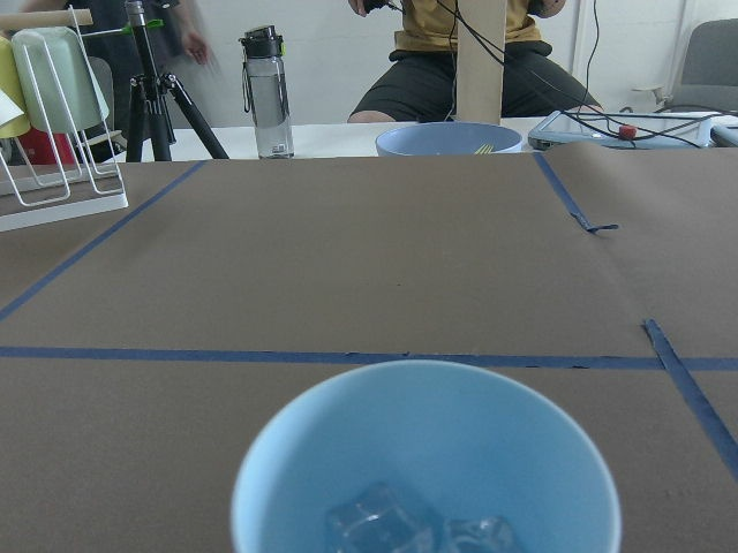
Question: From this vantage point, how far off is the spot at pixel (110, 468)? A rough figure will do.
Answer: 23 centimetres.

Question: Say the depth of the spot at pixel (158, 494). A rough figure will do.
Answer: 22 centimetres.

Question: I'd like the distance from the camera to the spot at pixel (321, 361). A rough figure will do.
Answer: 29 centimetres.

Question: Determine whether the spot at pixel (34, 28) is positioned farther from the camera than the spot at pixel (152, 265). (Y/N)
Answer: Y.

